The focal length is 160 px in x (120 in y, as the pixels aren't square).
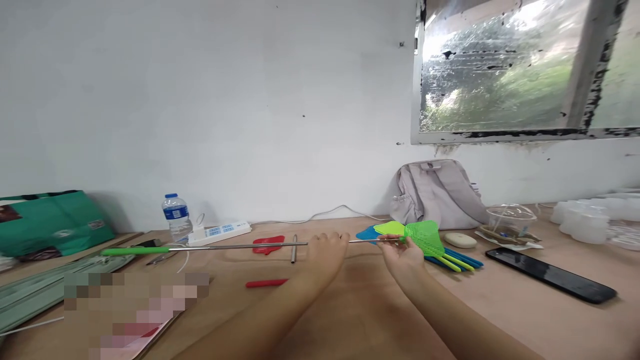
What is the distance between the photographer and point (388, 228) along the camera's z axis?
596mm

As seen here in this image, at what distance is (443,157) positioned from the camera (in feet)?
2.52

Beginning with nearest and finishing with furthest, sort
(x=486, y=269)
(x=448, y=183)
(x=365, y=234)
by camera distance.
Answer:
1. (x=486, y=269)
2. (x=365, y=234)
3. (x=448, y=183)

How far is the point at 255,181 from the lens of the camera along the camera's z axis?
670 millimetres

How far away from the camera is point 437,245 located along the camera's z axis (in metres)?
0.39

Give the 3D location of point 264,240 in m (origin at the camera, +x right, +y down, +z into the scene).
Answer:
(-0.214, 0.281, 0.573)

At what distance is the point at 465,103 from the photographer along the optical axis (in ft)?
24.10

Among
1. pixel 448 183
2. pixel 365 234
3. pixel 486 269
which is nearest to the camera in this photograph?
pixel 486 269

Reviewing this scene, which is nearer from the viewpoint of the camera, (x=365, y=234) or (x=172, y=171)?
(x=365, y=234)

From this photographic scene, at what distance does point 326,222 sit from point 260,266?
1.109 ft

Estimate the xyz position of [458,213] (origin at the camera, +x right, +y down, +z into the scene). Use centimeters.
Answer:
(50.9, 16.1, 60.8)

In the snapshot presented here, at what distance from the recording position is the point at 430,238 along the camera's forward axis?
38.7 cm

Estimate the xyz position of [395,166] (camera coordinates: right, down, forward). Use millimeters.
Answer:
(325, -91, 725)

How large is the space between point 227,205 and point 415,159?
90.1 centimetres

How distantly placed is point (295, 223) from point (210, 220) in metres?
0.39

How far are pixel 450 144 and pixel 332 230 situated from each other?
75.1cm

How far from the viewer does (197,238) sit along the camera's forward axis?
55.7cm

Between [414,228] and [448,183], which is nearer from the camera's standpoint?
[414,228]

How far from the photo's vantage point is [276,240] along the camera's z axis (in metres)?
0.57

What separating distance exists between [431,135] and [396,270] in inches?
32.24

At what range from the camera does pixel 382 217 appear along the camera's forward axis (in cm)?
73.5

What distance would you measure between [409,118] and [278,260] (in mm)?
868
